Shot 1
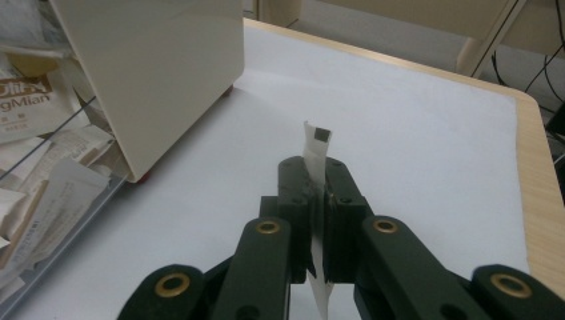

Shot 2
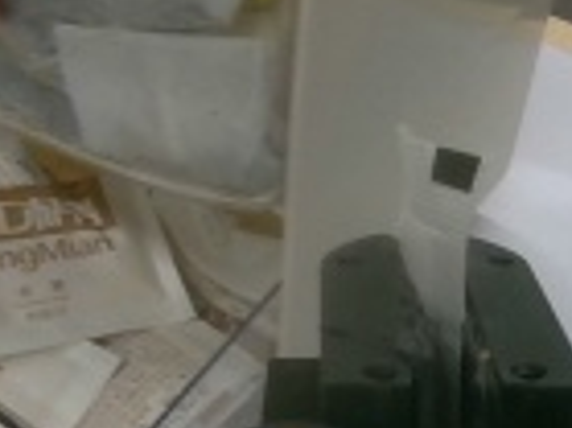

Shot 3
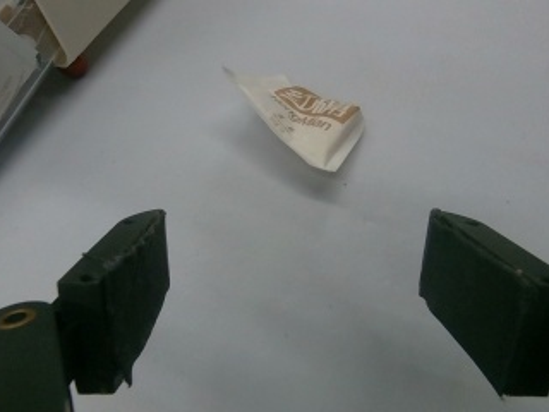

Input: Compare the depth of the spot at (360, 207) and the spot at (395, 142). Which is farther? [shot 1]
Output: The spot at (395, 142).
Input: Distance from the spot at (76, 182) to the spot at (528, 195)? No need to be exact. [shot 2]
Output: 19 centimetres.
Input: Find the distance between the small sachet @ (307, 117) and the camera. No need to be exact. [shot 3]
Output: 17 centimetres.
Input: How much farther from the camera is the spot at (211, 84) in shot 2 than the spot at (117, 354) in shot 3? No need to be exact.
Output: 9 centimetres.
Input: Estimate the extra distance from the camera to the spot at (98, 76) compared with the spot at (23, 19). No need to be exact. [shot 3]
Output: 4 centimetres.
